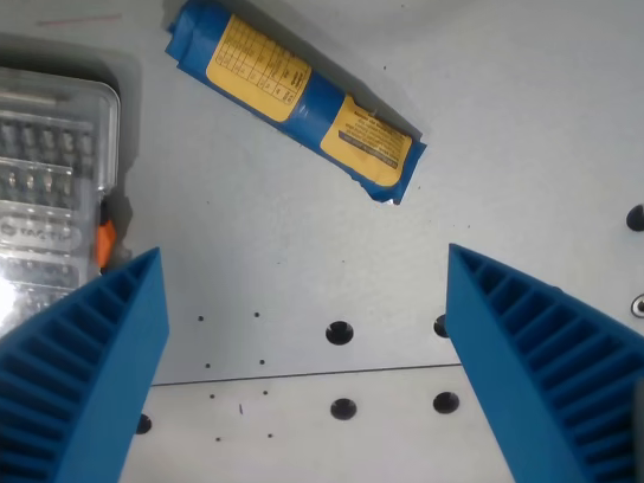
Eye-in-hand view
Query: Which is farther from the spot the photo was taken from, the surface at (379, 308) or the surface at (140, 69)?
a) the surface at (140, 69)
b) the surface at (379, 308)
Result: b) the surface at (379, 308)
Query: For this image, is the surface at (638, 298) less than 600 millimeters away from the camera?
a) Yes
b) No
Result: a) Yes
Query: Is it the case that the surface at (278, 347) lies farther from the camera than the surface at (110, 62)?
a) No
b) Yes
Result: b) Yes
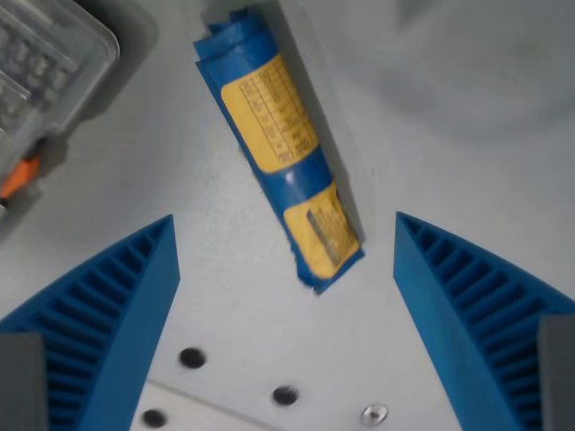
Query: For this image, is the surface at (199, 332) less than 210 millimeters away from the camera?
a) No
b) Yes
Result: a) No
